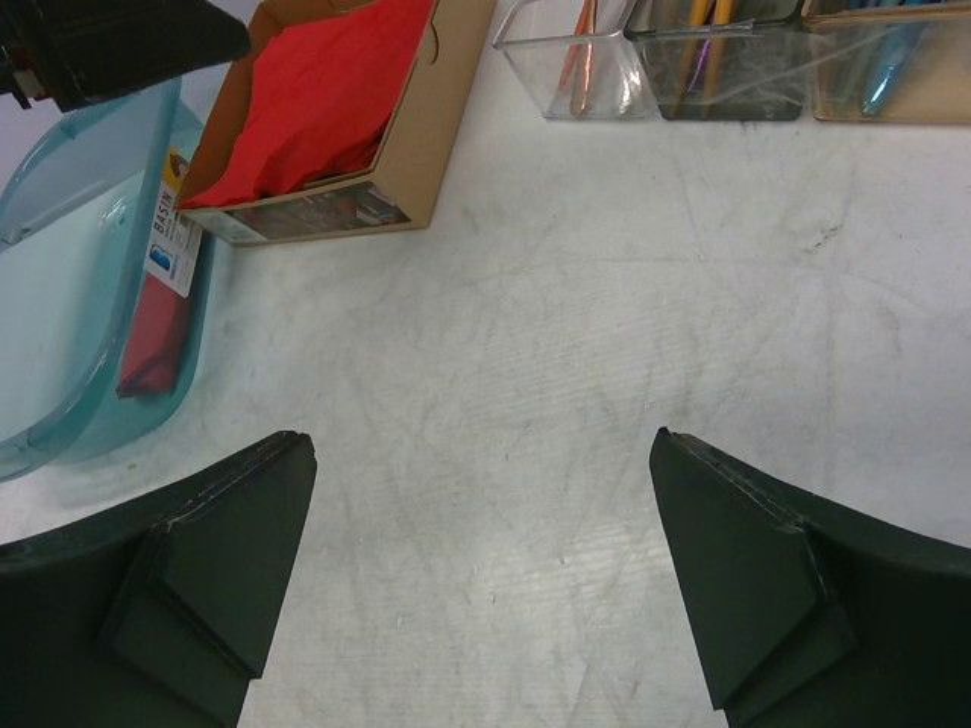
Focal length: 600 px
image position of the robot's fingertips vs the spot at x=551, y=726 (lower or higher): higher
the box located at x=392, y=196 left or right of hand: left
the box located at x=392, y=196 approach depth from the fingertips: 23.6 cm
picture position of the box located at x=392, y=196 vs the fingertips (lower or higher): higher
